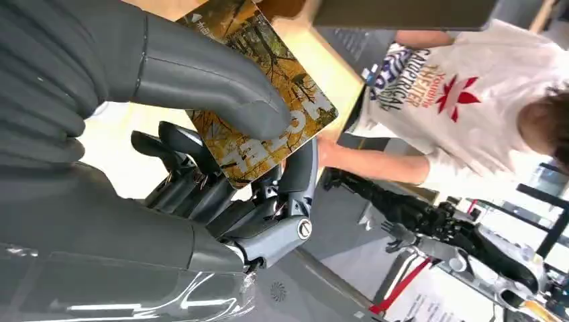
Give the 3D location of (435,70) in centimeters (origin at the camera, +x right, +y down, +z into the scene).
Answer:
(43.4, -26.6, 82.7)

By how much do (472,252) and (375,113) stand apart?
48.25 inches

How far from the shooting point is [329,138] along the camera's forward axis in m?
0.628

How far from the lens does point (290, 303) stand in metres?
1.375

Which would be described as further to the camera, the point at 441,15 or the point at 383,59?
the point at 383,59

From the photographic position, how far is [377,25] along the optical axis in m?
0.326

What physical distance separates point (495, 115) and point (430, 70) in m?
0.217

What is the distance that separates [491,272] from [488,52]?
129.4 cm

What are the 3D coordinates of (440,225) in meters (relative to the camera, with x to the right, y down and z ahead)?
(0.996, 0.395, 1.844)

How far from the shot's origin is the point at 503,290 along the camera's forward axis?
1.480 m

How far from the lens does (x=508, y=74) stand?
2.326ft

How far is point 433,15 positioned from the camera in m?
0.276

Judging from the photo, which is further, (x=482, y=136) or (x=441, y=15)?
(x=482, y=136)

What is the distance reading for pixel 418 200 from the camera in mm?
2035

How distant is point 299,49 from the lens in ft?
1.462

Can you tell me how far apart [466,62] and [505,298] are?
135.5cm

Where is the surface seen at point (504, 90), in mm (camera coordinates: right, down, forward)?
(541, -180, 709)

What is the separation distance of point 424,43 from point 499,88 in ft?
0.842

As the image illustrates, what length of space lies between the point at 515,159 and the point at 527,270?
1227 mm

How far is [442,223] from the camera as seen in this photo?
1.847 metres
